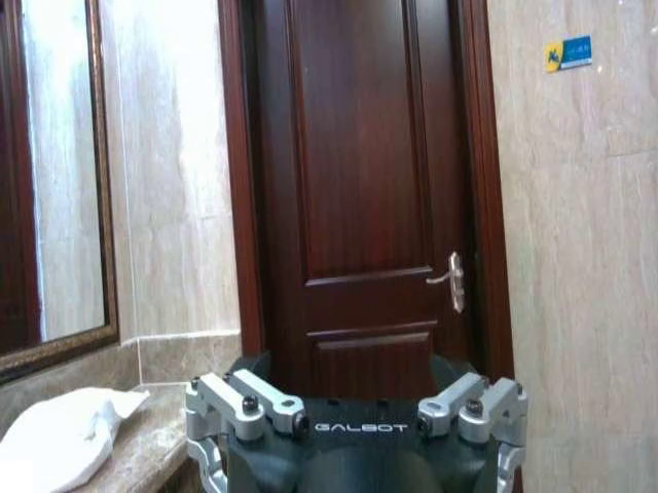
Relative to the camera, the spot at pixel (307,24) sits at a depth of 1.174 meters.
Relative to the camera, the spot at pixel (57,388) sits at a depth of 0.851 meters.
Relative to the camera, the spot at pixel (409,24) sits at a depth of 1.120 meters.
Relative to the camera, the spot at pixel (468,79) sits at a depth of 1.013 meters.
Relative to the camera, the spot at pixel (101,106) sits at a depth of 1.052 meters.
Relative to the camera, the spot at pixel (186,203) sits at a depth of 1.141 meters.
